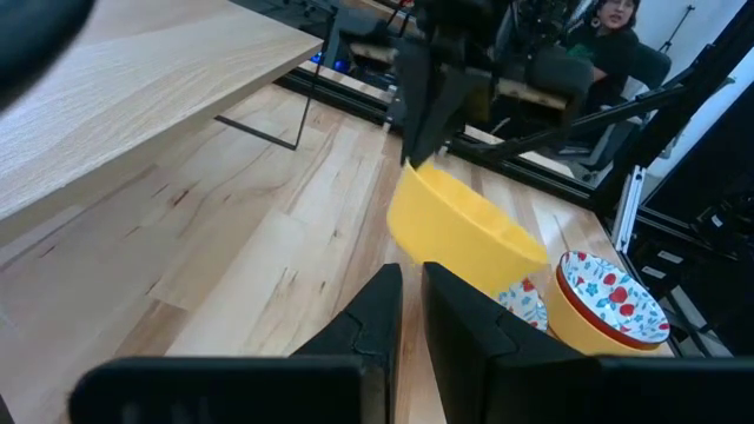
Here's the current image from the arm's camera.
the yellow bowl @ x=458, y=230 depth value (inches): 8.5
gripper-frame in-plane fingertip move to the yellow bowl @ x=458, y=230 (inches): right 1.4 / down 1.0
